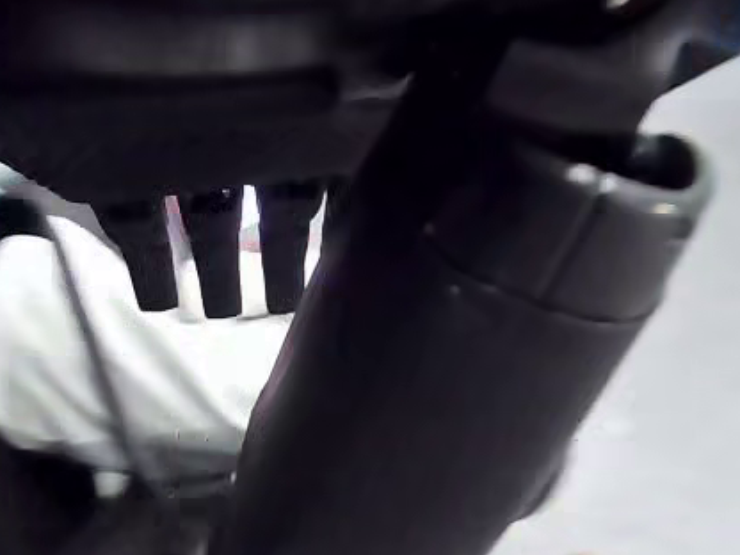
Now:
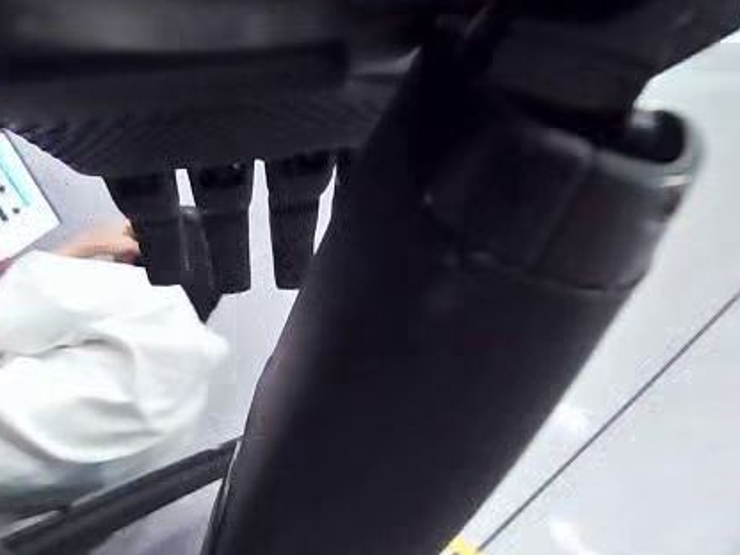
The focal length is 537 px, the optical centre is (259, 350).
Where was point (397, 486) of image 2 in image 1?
on the gripper
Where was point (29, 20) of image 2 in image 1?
on the gripper
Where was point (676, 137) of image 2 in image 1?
on the gripper
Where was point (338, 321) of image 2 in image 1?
on the gripper
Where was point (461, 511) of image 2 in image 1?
on the gripper
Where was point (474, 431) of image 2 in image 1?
on the gripper
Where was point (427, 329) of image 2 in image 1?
on the gripper
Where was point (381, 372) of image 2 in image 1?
on the gripper
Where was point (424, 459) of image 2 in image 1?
on the gripper
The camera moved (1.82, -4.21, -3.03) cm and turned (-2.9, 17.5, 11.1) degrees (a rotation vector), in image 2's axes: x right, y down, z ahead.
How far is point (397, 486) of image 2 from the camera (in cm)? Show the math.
Match in image 1: it moves with the camera, so can't triangulate
Depth ≈ 6.3 cm
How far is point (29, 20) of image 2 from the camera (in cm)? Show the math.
Match in image 1: it moves with the camera, so can't triangulate
Depth ≈ 4.8 cm
